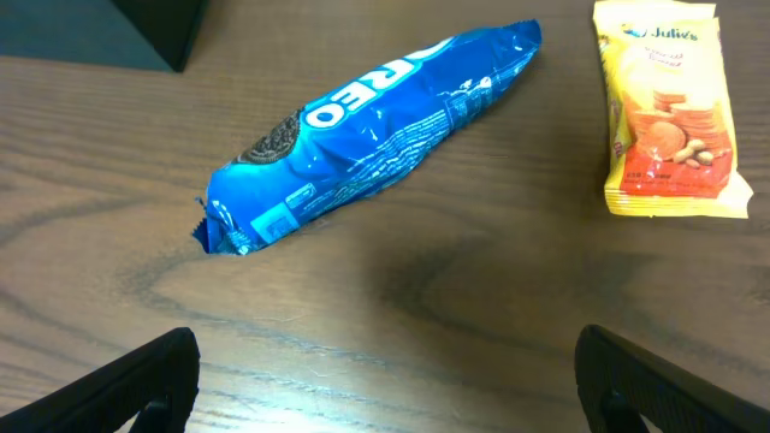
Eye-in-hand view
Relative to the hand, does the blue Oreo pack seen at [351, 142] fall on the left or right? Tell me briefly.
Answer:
Left, judging by the image.
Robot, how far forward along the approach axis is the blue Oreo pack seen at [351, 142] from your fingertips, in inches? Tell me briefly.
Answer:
Around 4.1 inches to go.
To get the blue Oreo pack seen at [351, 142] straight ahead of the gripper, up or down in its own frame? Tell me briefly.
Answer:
It's up.
